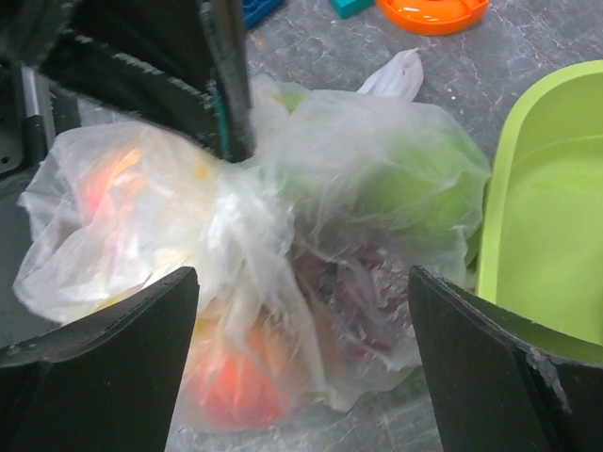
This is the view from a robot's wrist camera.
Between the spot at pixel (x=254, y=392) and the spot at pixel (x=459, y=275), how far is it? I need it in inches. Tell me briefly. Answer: 4.4 inches
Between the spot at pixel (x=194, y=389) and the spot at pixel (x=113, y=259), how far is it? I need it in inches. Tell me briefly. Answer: 2.7 inches
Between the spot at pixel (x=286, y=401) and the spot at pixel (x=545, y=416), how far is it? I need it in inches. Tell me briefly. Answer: 5.6 inches
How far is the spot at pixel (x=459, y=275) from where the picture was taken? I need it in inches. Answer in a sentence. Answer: It's roughly 7.9 inches from the lens.
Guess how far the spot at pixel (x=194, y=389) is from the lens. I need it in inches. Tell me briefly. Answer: About 7.2 inches from the camera.
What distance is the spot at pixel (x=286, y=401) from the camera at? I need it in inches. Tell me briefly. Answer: Looks like 7.4 inches.
